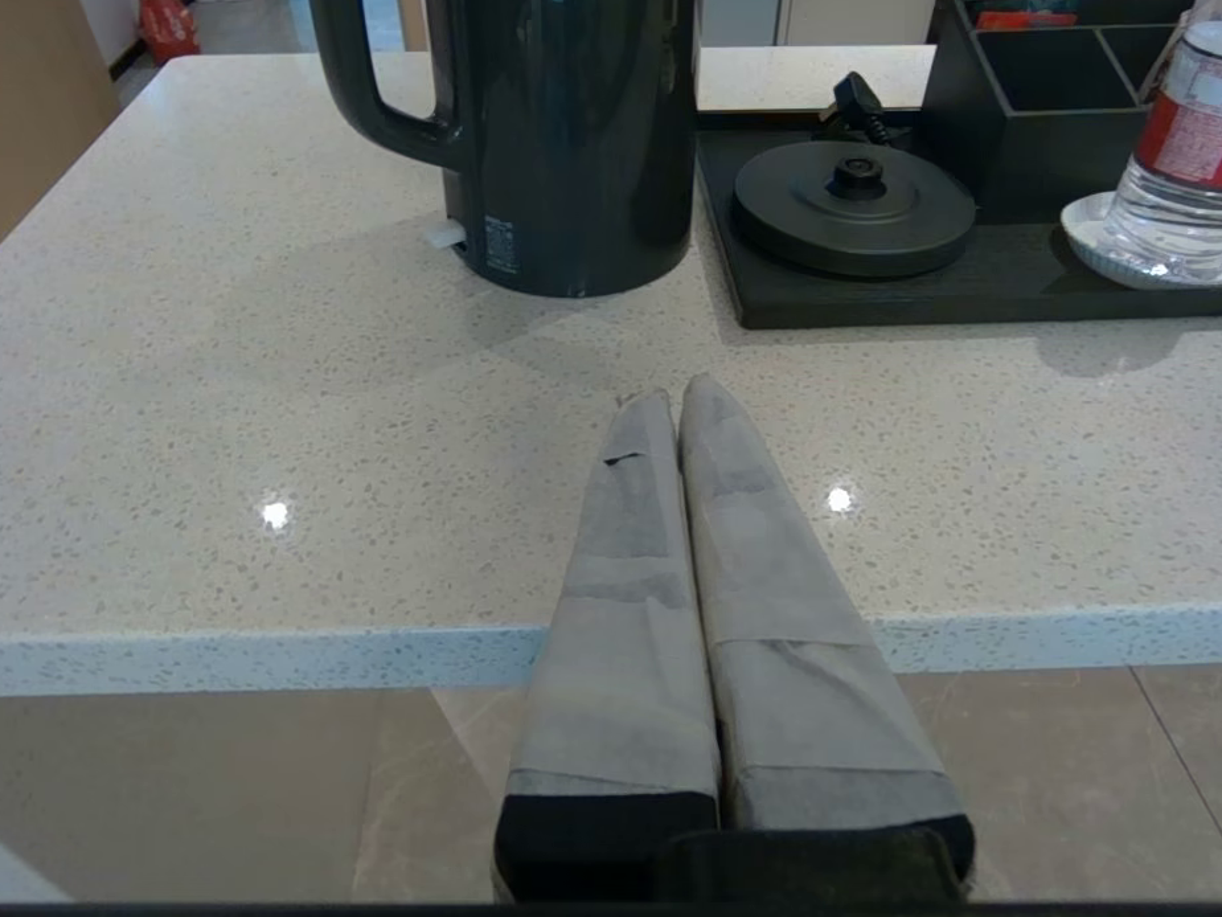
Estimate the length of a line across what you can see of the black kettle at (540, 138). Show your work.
Actual size ~ 16.8 cm
Endpoints: (364, 138), (694, 138)
Size in pixels = 694 - 364 = 330 px
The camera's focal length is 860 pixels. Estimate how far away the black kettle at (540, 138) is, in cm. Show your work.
Depth = focal length * actual size / size in pixels = 860 * 16.8 / 330 = 43.8 cm
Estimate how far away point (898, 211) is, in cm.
49.1
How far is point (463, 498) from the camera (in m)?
0.360
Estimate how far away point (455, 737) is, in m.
1.187
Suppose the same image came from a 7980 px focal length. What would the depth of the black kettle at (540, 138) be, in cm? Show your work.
Depth = focal length * actual size / size in pixels = 7980 * 16.8 / 330 = 406.3 cm
